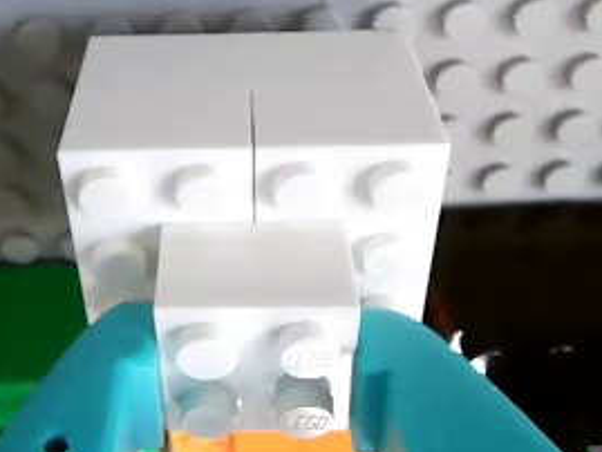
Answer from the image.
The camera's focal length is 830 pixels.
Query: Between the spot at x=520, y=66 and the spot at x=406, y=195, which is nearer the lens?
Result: The spot at x=406, y=195
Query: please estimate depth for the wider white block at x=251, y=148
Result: Approx. 6.7cm
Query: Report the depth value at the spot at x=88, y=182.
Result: Approx. 6.6cm
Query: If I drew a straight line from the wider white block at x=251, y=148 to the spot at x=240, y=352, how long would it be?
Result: Approx. 1.6cm
